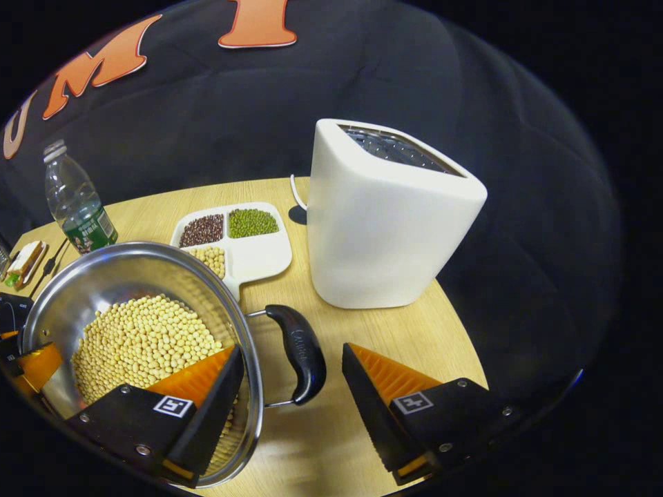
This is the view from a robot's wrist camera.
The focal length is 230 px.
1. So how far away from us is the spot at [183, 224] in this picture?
27.2cm
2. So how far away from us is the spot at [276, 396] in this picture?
13.8cm
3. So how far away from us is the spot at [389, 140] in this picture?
23.3cm
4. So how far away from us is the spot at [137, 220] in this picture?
28.1cm
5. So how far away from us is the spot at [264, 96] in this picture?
34.0cm
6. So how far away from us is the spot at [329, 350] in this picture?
18.0cm
